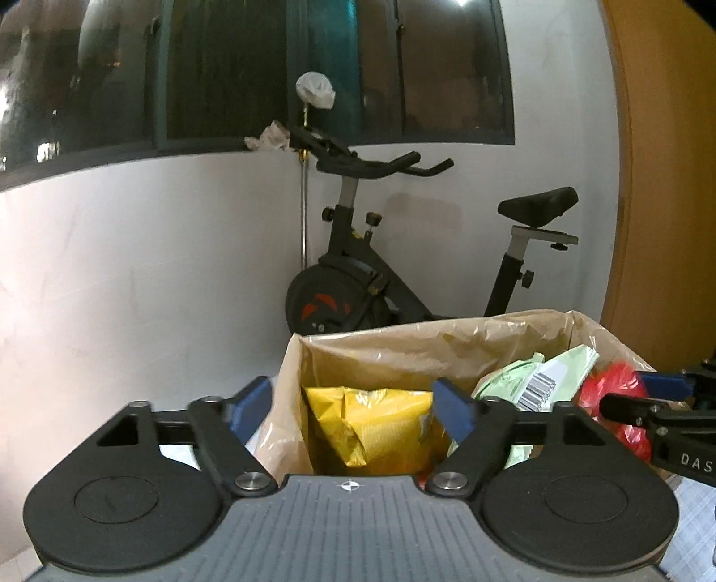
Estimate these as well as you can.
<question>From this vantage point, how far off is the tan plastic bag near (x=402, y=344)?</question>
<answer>301 millimetres</answer>
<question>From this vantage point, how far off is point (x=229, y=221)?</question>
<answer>1113 millimetres</answer>
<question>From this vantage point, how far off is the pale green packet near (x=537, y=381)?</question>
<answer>186 millimetres</answer>
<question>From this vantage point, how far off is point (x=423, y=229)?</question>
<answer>1231 millimetres</answer>
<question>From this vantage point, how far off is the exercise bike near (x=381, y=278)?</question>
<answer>1101 millimetres</answer>
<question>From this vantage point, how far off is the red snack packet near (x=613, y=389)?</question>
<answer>173 millimetres</answer>
